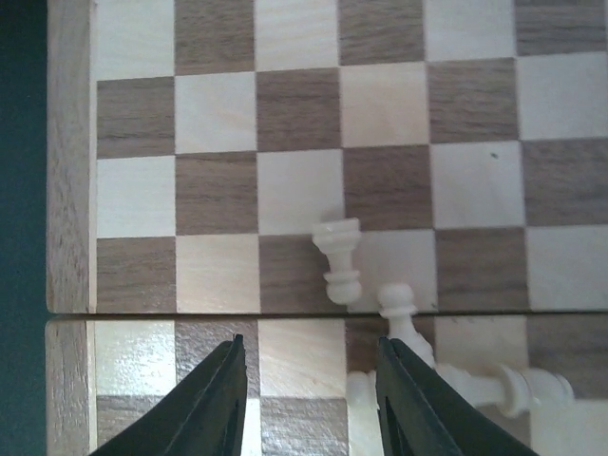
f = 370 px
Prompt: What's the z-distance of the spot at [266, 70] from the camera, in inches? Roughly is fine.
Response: I'd estimate 5 in.

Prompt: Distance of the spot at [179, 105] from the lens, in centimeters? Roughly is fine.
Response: Roughly 14 cm.

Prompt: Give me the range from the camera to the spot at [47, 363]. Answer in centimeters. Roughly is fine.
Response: The camera is 14 cm from the spot at [47, 363].

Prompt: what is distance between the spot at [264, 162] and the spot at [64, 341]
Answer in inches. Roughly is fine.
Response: Just about 4 in.

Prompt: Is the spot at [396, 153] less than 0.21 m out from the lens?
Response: Yes

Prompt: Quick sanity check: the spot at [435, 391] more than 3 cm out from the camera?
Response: Yes

